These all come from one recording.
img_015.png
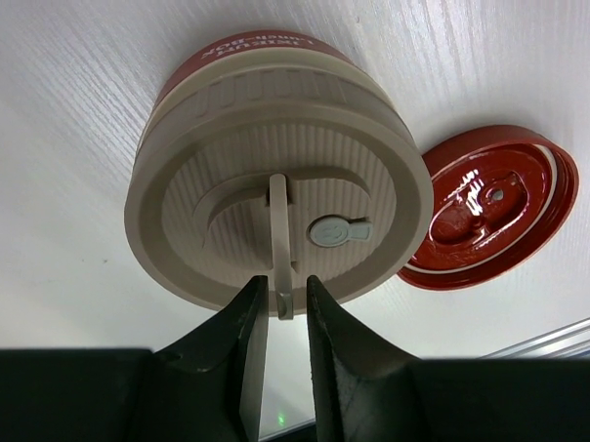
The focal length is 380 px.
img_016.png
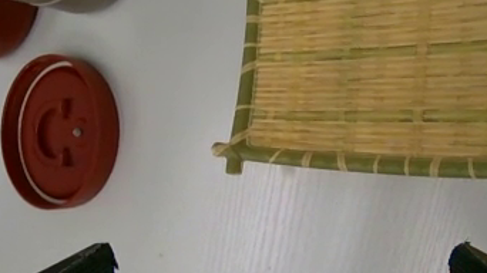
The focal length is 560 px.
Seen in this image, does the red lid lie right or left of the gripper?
left
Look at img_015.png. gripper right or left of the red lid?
left
